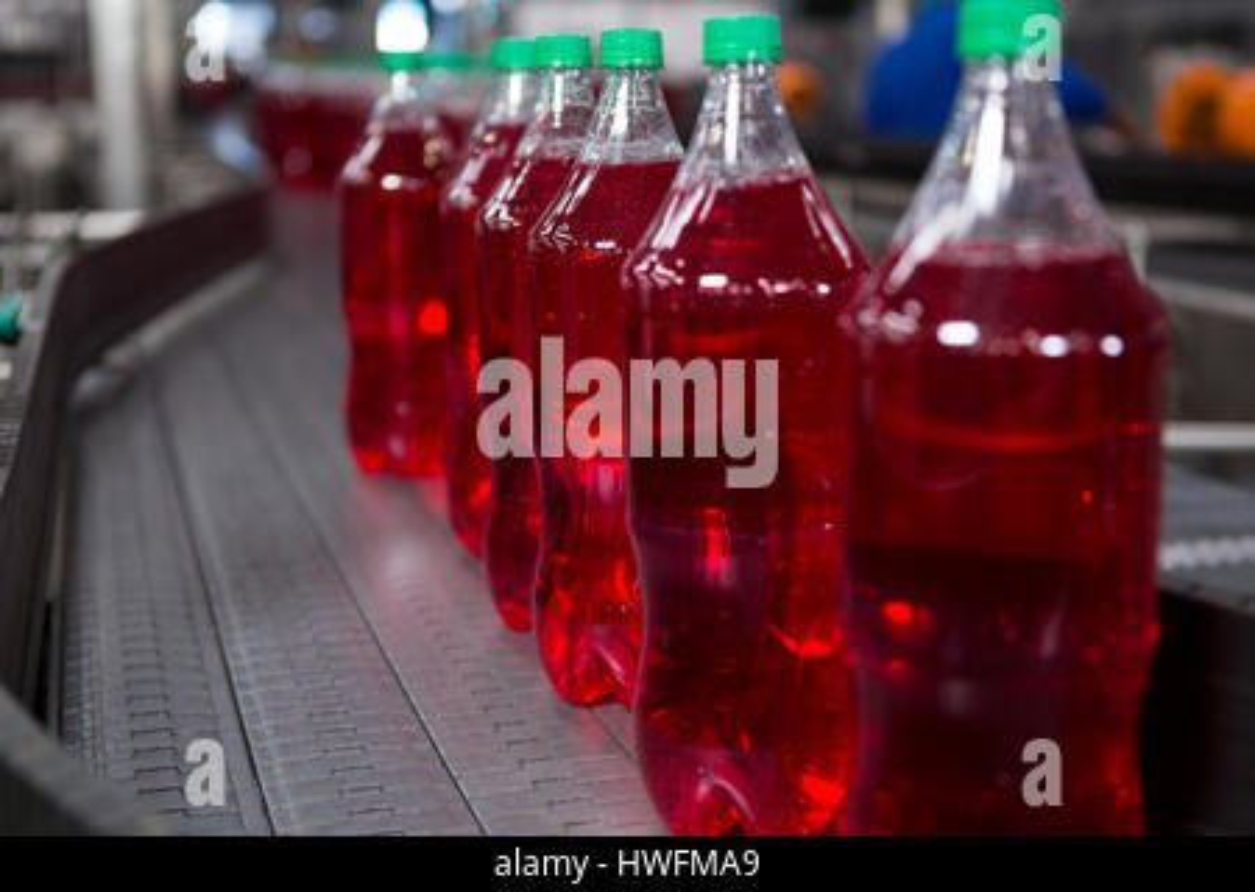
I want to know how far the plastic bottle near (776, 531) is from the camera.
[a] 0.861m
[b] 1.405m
a
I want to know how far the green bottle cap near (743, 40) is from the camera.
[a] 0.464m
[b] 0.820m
b
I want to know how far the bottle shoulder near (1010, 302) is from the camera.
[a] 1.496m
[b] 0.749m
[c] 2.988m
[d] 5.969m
b
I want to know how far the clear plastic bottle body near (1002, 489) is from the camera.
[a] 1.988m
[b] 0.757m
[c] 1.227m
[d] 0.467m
b
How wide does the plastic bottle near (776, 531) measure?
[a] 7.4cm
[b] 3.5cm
a
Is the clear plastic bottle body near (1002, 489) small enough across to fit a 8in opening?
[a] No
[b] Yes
b
